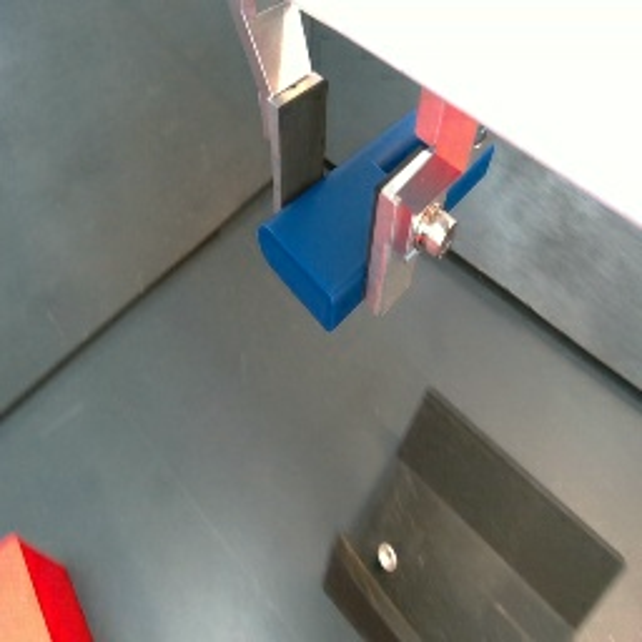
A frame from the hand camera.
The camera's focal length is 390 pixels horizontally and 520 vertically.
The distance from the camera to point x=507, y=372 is 30 centimeters.
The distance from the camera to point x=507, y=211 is 32 centimeters.
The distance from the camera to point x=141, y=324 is 30 centimeters.
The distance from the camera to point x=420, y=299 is 33 centimeters.
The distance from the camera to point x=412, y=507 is 24 centimeters.
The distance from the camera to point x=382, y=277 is 12 centimeters.
